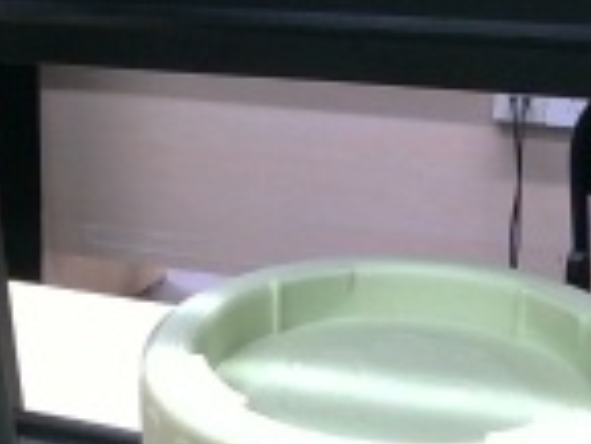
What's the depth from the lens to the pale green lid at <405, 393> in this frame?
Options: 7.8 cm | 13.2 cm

13.2 cm

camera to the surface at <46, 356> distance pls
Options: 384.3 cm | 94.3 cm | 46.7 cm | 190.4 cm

46.7 cm

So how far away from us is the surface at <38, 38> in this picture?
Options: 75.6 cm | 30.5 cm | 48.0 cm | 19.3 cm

30.5 cm

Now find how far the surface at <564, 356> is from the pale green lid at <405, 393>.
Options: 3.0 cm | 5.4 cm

3.0 cm

